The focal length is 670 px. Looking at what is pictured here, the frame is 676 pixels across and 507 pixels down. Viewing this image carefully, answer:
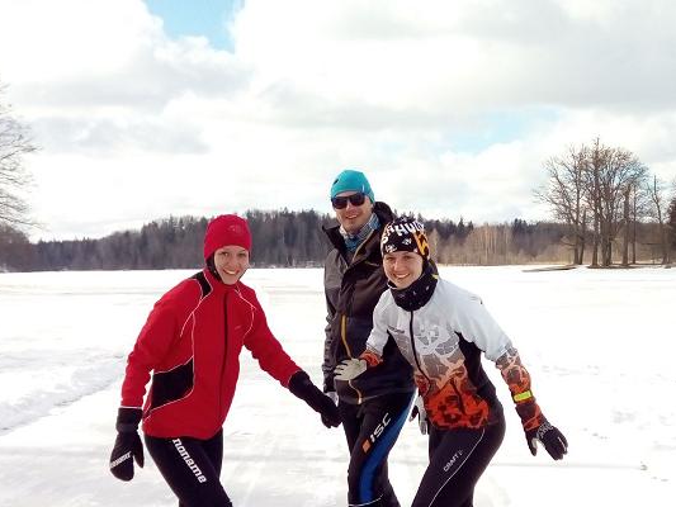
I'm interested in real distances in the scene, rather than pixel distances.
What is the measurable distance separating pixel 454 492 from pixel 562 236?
66.0 metres

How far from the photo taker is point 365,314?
3193 millimetres

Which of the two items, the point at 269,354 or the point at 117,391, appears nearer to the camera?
the point at 269,354

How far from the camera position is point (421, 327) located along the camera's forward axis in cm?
284

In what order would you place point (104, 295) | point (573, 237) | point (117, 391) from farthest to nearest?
1. point (573, 237)
2. point (104, 295)
3. point (117, 391)

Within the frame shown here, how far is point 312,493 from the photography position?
417 centimetres

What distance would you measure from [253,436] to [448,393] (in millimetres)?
3233

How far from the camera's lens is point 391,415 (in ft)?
10.1

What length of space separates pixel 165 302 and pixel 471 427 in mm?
1386

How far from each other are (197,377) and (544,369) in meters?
7.04

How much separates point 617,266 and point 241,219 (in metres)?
57.6

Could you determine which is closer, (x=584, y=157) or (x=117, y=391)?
(x=117, y=391)

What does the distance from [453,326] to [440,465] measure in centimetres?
58

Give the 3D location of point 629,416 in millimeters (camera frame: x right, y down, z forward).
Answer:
(2663, 1488, 6026)

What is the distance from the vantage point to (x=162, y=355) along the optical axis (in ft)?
9.07

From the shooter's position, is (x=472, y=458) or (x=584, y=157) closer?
(x=472, y=458)

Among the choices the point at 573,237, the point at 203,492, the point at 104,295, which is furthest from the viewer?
the point at 573,237

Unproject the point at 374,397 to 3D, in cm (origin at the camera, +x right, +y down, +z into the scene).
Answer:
(17, 67, 310)

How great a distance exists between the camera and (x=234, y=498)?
407cm

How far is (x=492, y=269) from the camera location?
59483mm

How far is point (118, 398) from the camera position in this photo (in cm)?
739

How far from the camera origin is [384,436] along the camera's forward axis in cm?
305

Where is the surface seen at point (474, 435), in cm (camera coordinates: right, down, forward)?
(58, 76, 279)
